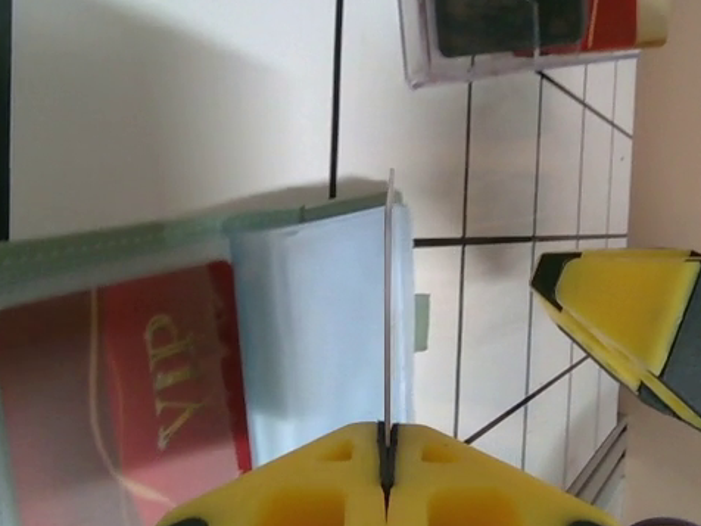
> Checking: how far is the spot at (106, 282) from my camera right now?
122 millimeters
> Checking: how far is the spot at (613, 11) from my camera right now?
238 millimeters
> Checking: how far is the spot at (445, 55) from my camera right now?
221 millimeters
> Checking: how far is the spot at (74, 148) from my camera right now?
120 millimeters
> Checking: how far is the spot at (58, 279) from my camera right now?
114 millimeters
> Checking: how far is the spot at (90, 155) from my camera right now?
123 millimeters
